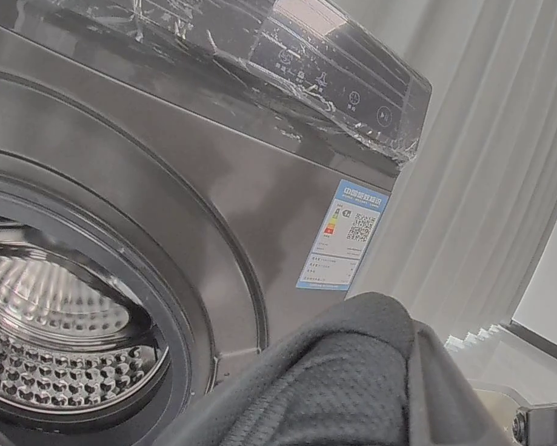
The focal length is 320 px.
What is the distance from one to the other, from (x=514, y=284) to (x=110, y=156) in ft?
7.245

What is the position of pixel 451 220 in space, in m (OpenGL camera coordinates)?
(0.638, -0.010, -1.063)

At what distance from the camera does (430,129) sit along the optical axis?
83.8cm

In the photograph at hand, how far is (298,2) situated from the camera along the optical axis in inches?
7.76

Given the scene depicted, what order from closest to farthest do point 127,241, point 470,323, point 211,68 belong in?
point 211,68, point 127,241, point 470,323

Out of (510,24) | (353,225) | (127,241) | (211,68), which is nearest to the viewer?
(211,68)

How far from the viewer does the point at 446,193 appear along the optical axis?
3.215 feet

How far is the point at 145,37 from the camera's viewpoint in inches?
6.74

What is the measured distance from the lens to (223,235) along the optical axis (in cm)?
25.5

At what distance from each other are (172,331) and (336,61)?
258 mm

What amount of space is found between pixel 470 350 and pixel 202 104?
1900 millimetres

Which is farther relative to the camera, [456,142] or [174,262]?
[456,142]

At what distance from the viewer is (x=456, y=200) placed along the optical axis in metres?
1.022

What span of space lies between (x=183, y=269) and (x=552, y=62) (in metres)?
1.650

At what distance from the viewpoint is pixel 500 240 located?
4.352ft

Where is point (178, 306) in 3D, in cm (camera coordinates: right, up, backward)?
(-8.3, -6.8, -27.0)

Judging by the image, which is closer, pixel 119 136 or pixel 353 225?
pixel 119 136

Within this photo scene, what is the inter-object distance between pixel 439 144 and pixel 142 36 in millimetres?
923

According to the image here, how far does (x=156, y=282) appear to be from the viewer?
0.253 metres

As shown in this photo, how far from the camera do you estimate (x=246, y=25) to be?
0.188m

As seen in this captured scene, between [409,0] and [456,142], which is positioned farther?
[456,142]

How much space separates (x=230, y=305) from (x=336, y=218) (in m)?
0.121

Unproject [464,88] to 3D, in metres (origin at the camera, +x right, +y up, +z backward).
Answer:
(0.572, 0.424, -0.811)
